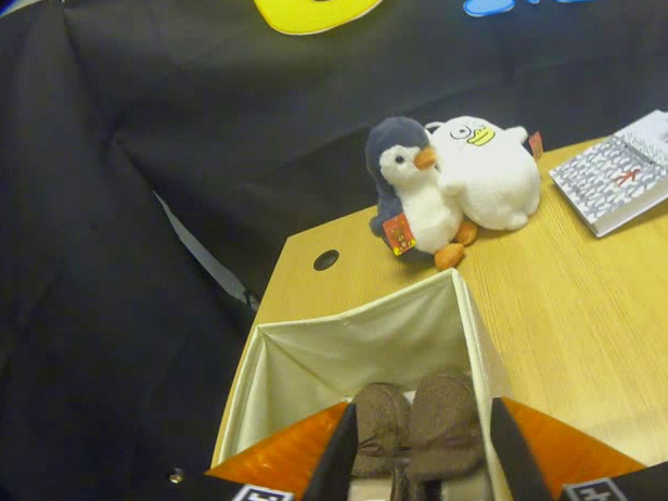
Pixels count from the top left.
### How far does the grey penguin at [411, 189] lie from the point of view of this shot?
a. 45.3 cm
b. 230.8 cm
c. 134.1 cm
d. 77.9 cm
a

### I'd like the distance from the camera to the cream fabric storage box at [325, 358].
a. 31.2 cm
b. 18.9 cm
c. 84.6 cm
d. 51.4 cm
a

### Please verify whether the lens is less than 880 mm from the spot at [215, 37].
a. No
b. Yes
b

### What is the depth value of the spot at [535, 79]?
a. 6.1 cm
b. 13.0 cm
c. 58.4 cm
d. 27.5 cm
c

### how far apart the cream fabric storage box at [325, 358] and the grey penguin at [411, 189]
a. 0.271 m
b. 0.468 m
a

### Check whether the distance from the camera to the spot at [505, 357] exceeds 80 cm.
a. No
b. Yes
a

